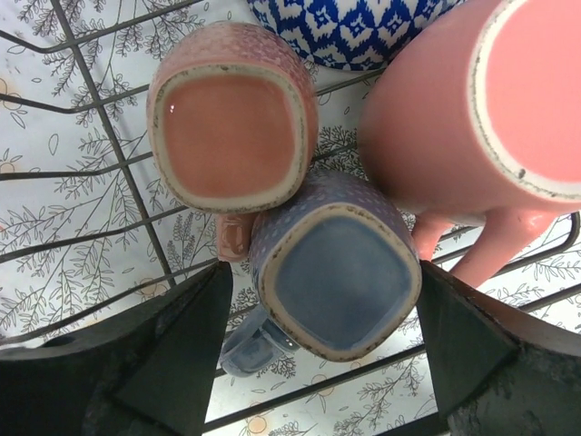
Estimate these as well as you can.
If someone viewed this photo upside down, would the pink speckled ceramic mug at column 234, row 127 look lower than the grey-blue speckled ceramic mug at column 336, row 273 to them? Yes.
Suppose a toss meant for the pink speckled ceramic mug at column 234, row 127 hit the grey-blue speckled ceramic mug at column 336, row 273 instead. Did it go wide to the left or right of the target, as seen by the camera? Right.
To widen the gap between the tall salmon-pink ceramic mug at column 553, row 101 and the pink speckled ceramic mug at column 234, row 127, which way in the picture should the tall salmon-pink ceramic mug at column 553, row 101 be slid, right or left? Right.
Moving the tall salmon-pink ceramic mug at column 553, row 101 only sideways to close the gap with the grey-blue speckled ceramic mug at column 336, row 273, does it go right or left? Left.
